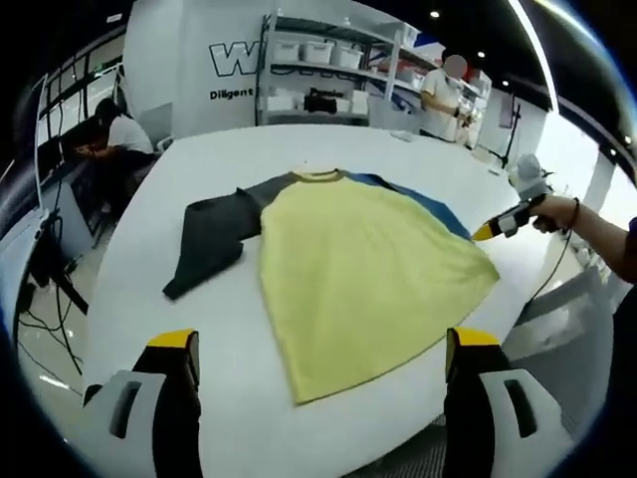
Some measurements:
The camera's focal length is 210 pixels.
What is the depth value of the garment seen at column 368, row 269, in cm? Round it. Approx. 27 cm
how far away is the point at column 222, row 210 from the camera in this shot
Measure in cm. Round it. Approx. 33 cm
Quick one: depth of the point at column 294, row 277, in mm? Approx. 250 mm
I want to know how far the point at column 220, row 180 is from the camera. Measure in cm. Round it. Approx. 44 cm
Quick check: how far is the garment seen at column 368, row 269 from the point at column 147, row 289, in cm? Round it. Approx. 30 cm
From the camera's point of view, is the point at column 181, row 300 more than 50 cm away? No
